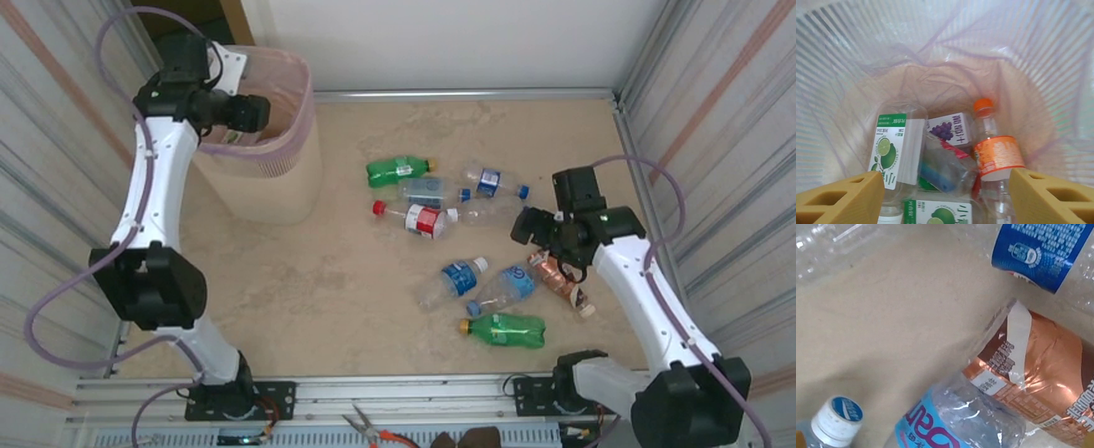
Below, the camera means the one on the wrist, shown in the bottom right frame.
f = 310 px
Is the gripper currently to the right of the blue-labelled bottle @ (x=1047, y=229), so that it must move left? Write 1 for yes and 0 for no.
=> 0
whats the distance gripper tips -> the copper-brown bottle @ (x=1066, y=376)
=> 8.5 cm
Let me know the depth of the blue-labelled bottle @ (x=1047, y=229).
=> 15.1 cm
